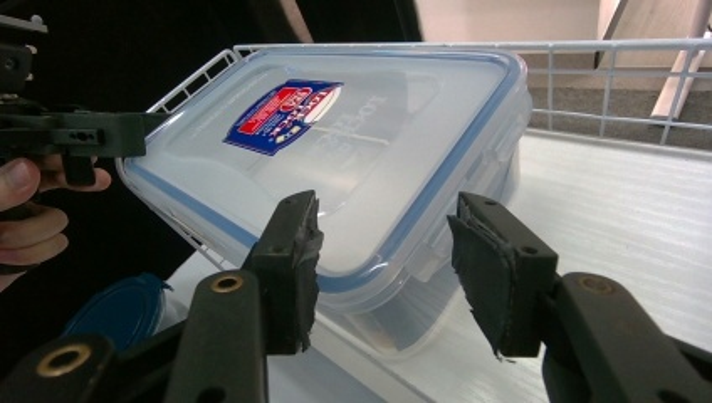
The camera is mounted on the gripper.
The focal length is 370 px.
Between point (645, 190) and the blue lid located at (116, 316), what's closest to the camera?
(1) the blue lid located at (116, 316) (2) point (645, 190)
(2)

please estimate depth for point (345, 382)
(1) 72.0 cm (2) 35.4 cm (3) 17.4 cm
(2)

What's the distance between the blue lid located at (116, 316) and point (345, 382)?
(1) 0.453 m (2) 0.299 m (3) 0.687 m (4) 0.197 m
(2)

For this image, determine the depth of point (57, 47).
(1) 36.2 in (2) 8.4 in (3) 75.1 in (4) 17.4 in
(1)

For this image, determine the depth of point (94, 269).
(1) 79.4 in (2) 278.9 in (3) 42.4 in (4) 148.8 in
(3)

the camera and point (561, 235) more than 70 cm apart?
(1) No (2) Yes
(1)

